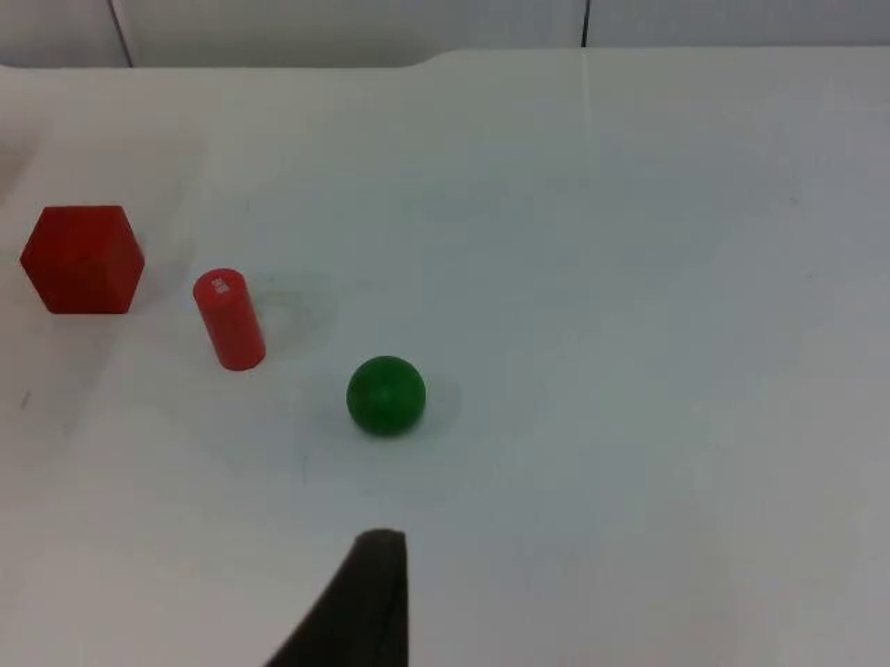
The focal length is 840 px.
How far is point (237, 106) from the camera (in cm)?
69.2
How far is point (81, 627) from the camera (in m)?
0.407
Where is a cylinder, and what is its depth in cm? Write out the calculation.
Location: (230, 317)
Edges: (212, 269), (246, 370)
Span in the image = sqrt((246 - 212)**2 + (370 - 269)**2) = 107 px
True span ~ 6.5 cm
Depth = focal length * true span / span in the image = 840 * 6.5 / 107 = 51.0 cm
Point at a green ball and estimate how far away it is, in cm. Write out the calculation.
Location: (385, 396)
Edges: (386, 356), (386, 437)
Span in the image = 437 - 356 = 81 px
True span ~ 4.4 cm
Depth = focal length * true span / span in the image = 840 * 4.4 / 81 = 45.6 cm
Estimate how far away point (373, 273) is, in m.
0.561
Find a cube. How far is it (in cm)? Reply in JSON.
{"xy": [84, 259], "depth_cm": 50.6}
